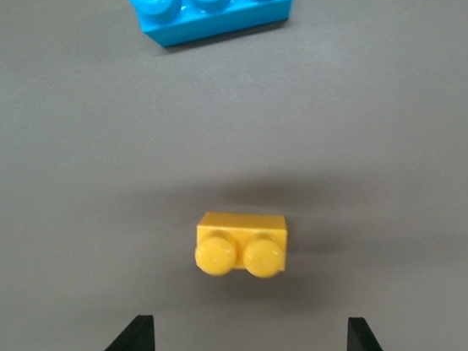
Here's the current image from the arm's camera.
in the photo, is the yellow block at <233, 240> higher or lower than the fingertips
In the photo, the yellow block at <233, 240> appears higher than the fingertips.

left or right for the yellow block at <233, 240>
Relative to my fingers, the yellow block at <233, 240> is on my left.

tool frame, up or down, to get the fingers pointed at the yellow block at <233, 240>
In the end effector's frame, the vertical direction toward the yellow block at <233, 240> is up.

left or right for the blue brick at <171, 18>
Relative to my fingers, the blue brick at <171, 18> is on my left.

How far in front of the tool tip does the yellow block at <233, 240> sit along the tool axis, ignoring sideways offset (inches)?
In the gripper's forward direction, the gap from the tips to the yellow block at <233, 240> measures 2.6 in.

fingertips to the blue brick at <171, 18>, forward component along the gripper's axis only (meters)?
The along-axis distance from the fingertips to the blue brick at <171, 18> works out to 0.041 m.

